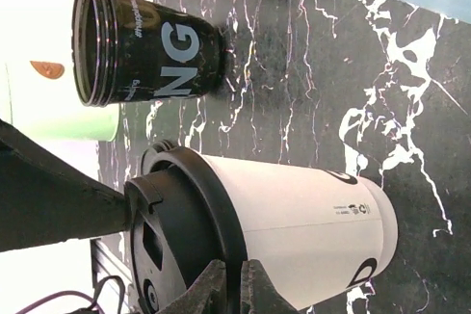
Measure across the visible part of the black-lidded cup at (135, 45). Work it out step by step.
Real span ≈ 11.8 cm
Edges: (72, 45), (222, 45)
Apparent span = 222 - 72 = 150 px
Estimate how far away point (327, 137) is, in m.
0.257
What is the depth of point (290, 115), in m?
0.285
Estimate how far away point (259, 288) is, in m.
0.114
